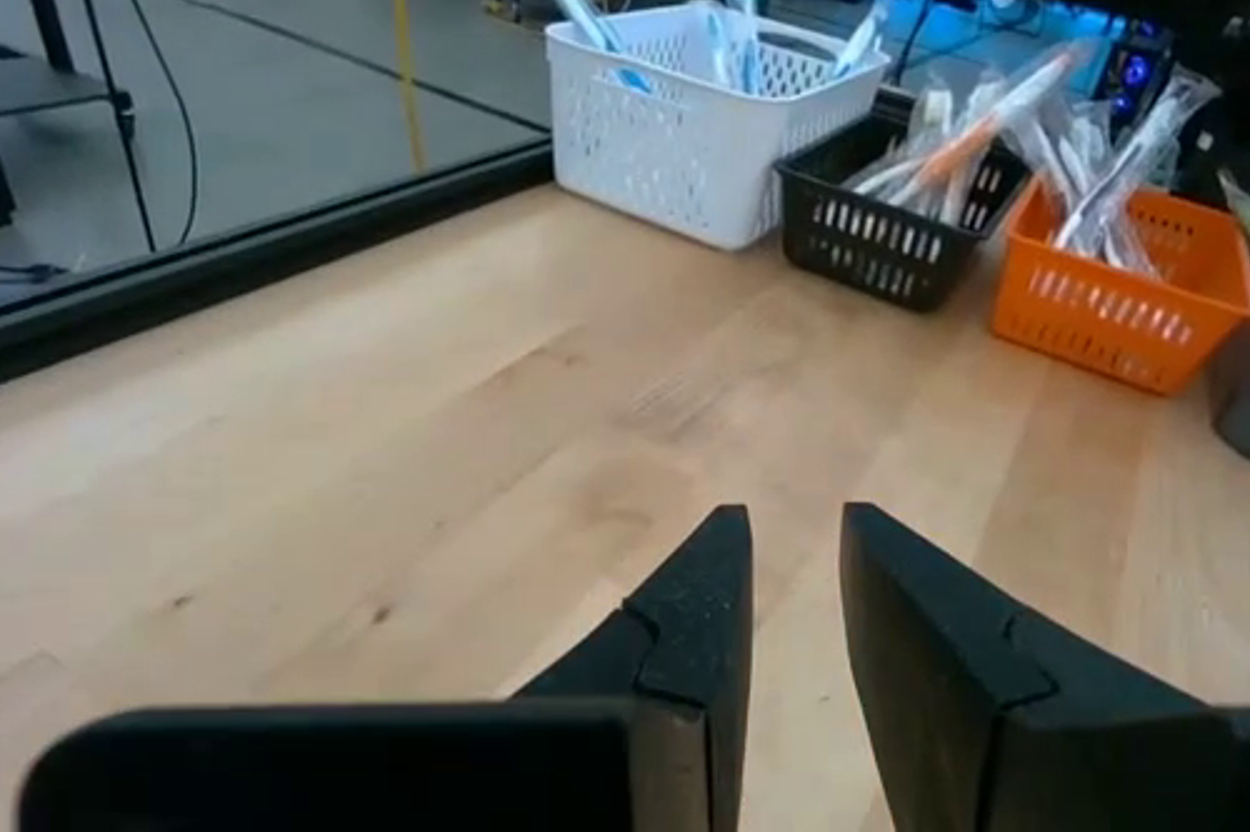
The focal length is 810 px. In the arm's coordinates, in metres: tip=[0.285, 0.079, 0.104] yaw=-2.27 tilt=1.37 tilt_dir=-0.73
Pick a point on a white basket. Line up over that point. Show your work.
White basket: pixel (698, 108)
Spot straight below the gripper: below the picture
Gap right in the picture ≈ -0.018 m
Gap up in the picture ≈ 0.324 m
Picture right, in the arm's axes = (cos(yaw), sin(yaw)) = (cos(-2.27), sin(-2.27)) = (-0.644, -0.765)
Picture up, in the arm's axes = (-sin(yaw), cos(yaw)) = (0.765, -0.644)
Move = gap right × picture right + gap up × picture up = -0.018 × (-0.644, -0.765) + 0.324 × (0.765, -0.644) = (0.259, -0.195) m
New position = tip + move = (0.285, 0.079) + (0.259, -0.195) = (0.544, -0.116) m
Distance to move = √(0.259² + (-0.195)²) = 0.324 m
Lined up already (within 0.02 m)? 0.324 ≥ 0.02, so no
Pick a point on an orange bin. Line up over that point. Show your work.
Orange bin: pixel (1108, 278)
Spot straight below the gripper: below the picture
Gap right in the picture ≈ 0.173 m
Gap up in the picture ≈ 0.250 m
Picture right, in the arm's axes = (cos(yaw), sin(yaw)) = (cos(-2.27), sin(-2.27)) = (-0.644, -0.765)
Picture up, in the arm's axes = (-sin(yaw), cos(yaw)) = (0.765, -0.644)
Move = gap right × picture right + gap up × picture up = 0.173 × (-0.644, -0.765) + 0.250 × (0.765, -0.644) = (0.080, -0.293) m
New position = tip + move = (0.285, 0.079) + (0.080, -0.293) = (0.365, -0.214) m
Distance to move = √(0.080² + (-0.293)²) = 0.304 m
Lined up already (within 0.02 m)? 0.304 ≥ 0.02, so no
